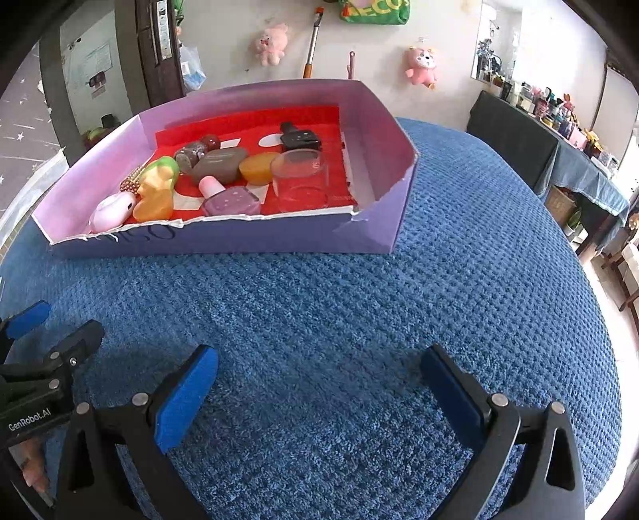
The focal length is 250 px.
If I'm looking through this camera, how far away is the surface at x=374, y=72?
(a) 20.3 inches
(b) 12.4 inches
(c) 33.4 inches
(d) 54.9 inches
(c) 33.4 inches
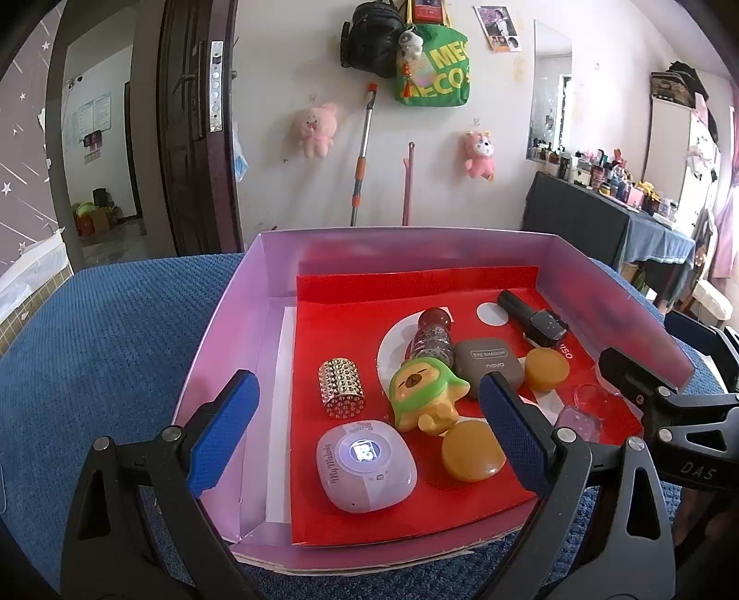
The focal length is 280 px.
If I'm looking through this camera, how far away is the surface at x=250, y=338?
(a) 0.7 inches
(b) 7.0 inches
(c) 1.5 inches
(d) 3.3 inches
(b) 7.0 inches
